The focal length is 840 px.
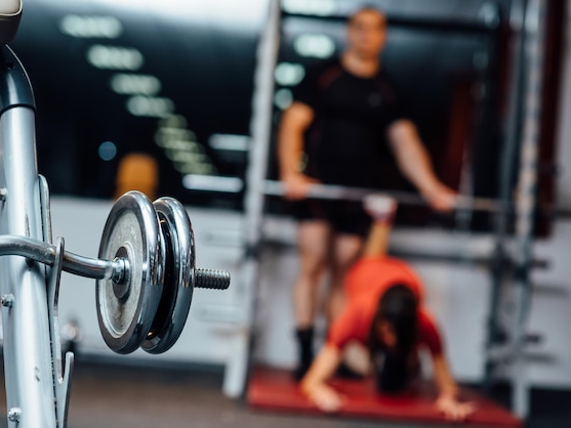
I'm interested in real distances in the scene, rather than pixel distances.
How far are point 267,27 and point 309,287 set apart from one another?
39.6 inches

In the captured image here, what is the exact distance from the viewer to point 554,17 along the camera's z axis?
354 cm

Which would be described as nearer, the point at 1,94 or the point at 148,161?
the point at 1,94

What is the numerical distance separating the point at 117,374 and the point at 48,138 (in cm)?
156

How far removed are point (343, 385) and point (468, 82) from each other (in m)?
1.78

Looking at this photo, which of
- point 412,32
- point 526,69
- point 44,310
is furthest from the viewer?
point 412,32

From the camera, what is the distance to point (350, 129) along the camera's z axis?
129 inches

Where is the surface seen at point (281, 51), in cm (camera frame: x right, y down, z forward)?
(-2, -69, 356)

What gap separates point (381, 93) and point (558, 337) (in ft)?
4.33

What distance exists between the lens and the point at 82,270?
0.98 metres

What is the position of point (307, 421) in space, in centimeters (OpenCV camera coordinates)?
(7, 65, 261)

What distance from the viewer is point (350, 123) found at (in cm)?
327

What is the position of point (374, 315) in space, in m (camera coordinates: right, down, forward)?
(0.30, 0.34, 2.80)

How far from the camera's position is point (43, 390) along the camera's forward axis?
978mm

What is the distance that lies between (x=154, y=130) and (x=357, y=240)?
1.66m

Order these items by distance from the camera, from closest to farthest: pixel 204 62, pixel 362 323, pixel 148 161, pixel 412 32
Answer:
1. pixel 362 323
2. pixel 148 161
3. pixel 412 32
4. pixel 204 62

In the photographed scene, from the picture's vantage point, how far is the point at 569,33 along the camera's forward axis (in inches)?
145

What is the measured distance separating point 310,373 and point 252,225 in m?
0.58

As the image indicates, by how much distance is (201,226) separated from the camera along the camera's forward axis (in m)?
3.62

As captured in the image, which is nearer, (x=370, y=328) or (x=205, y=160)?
(x=370, y=328)

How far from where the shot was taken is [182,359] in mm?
3535

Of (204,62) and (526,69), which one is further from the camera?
(204,62)

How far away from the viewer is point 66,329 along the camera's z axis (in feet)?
10.5
